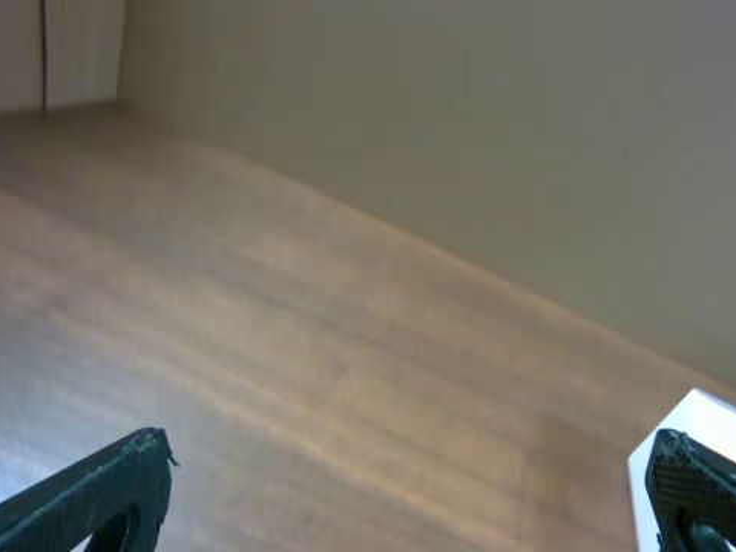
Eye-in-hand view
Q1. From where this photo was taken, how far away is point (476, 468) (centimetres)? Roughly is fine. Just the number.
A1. 36

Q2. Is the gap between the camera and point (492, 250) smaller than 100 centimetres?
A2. Yes.

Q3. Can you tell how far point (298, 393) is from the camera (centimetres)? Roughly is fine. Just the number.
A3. 37

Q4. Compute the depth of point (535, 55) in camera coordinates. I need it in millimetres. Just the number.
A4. 511

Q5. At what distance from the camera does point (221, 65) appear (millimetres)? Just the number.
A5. 633

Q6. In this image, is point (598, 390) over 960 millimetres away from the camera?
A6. No.

